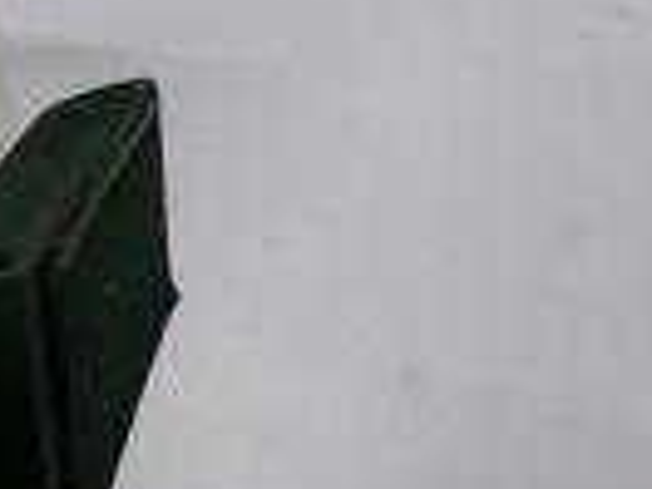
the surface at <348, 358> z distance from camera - 21.4 centimeters
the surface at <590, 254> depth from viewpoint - 22.7 centimeters
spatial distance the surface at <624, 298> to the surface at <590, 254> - 1.4 centimeters
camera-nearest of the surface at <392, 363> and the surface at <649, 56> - the surface at <392, 363>
